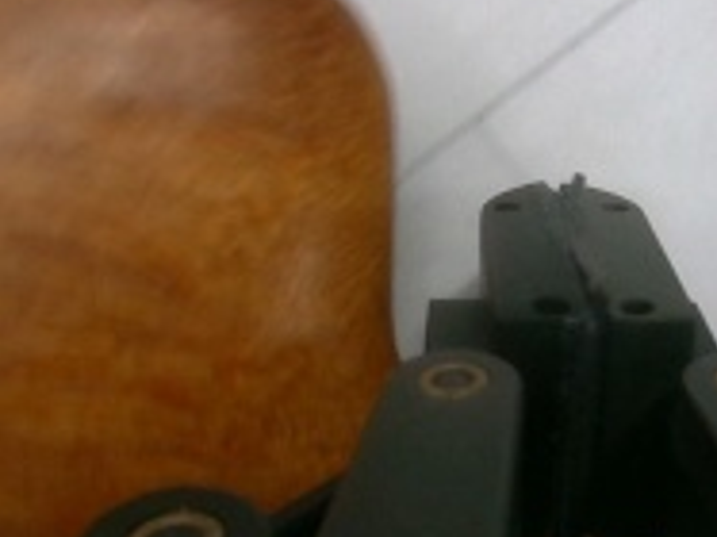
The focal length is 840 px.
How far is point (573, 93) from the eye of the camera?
0.373 ft

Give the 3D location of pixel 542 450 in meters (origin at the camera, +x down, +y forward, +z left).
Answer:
(0.019, 0.084, -0.019)

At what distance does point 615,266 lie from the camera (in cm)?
8.6

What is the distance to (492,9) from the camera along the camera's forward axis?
0.12 m

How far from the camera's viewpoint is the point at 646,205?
0.366 feet

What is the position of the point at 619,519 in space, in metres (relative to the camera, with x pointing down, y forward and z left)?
(0.027, 0.083, -0.027)

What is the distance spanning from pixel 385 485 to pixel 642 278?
3.7cm

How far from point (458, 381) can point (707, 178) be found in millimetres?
55

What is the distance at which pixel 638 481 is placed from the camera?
0.269 ft

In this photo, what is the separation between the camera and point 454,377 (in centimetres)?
8.0

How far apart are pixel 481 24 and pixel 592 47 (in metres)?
0.02

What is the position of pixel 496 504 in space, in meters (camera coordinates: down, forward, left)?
(0.018, 0.062, -0.011)

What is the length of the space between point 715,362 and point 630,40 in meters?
0.06

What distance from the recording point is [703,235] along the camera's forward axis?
11.1 cm

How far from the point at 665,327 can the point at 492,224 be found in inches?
1.05

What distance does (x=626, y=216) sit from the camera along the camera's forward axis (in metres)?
0.10

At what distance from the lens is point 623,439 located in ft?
0.27

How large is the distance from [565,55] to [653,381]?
0.05 meters
